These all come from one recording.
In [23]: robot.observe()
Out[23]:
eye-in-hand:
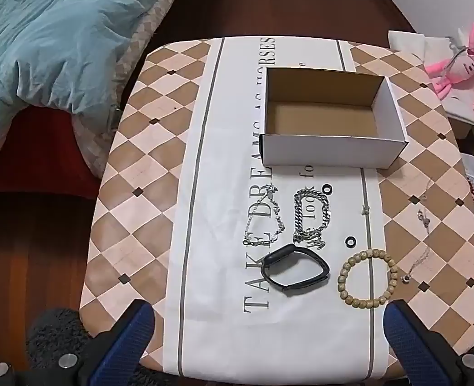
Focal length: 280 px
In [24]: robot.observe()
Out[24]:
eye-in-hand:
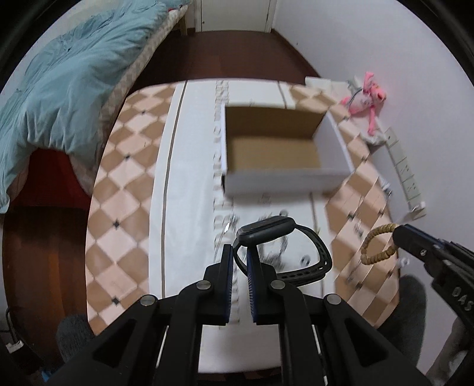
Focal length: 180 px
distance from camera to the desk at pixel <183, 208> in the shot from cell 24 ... 26 centimeters
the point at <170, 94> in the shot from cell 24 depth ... 34 centimeters
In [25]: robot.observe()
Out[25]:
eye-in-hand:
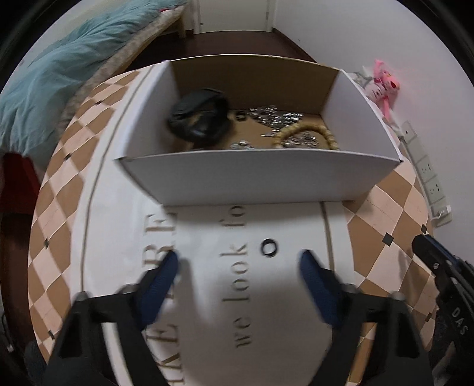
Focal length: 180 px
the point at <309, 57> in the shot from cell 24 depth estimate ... 109 centimeters
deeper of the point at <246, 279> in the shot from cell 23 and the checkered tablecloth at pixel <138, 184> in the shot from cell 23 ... the checkered tablecloth at pixel <138, 184> in the shot from cell 23
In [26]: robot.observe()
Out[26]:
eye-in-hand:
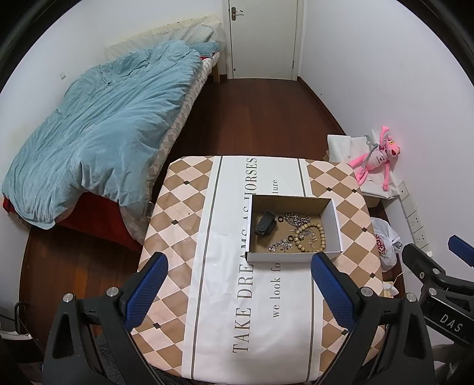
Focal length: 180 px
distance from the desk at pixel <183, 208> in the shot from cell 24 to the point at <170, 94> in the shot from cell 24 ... 28 centimeters
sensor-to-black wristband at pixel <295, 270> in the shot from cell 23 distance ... 31 centimeters
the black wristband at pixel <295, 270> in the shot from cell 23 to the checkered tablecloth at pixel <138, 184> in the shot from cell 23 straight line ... 24 centimeters
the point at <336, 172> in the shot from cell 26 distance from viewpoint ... 49 centimeters
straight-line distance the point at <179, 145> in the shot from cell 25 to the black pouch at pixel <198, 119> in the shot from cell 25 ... 3 centimeters
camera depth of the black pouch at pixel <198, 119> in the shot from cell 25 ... 16 centimeters
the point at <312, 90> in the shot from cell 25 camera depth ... 16 centimeters
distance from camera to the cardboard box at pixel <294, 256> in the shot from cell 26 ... 31 centimeters
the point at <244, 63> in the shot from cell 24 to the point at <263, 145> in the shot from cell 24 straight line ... 134 centimeters
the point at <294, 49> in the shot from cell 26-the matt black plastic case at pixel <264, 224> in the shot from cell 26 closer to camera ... the matt black plastic case at pixel <264, 224> in the shot from cell 26
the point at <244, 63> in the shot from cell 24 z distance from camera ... 116 centimeters
